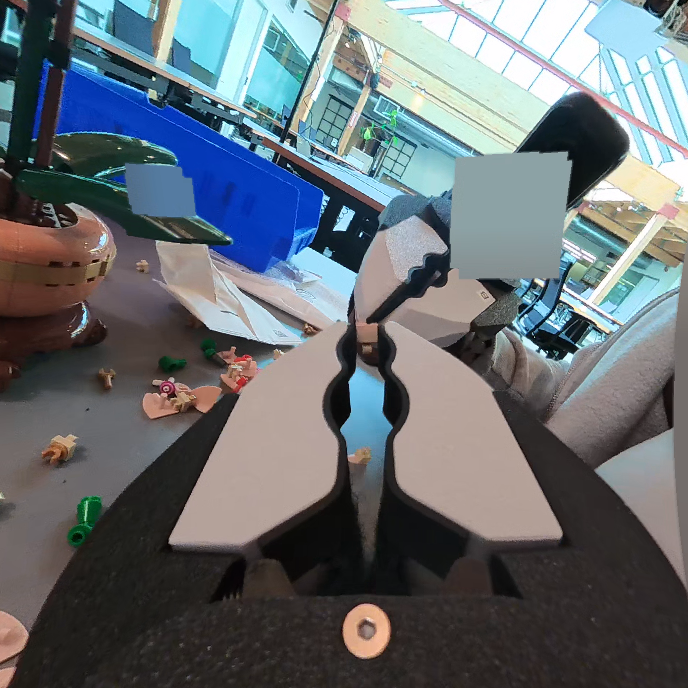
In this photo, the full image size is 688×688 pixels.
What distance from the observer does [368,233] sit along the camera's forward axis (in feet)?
7.233

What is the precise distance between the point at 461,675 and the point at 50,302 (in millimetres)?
209

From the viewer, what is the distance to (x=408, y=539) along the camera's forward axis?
71 mm

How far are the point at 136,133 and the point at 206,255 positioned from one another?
0.652 feet

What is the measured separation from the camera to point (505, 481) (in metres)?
0.071

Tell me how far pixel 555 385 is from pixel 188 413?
0.974 feet

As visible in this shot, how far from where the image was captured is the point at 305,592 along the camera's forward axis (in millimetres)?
167

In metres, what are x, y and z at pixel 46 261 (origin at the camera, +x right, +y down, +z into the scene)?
(-0.121, -0.033, 0.172)

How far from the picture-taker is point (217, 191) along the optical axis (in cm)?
42.9

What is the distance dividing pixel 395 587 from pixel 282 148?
70.77 inches

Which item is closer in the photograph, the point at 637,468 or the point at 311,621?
the point at 311,621

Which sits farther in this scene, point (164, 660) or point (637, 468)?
point (637, 468)

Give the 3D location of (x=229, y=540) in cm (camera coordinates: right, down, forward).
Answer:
(-1.8, 3.2, 6.5)

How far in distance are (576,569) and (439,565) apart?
2.2 cm

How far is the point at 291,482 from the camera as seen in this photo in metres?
0.074

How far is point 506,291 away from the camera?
0.719 feet

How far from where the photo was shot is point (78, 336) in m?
0.212

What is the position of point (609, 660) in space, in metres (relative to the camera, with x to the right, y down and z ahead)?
(0.031, 0.037, 0.044)

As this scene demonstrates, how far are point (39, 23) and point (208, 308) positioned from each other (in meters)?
0.164

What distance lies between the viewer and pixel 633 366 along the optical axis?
0.920 ft
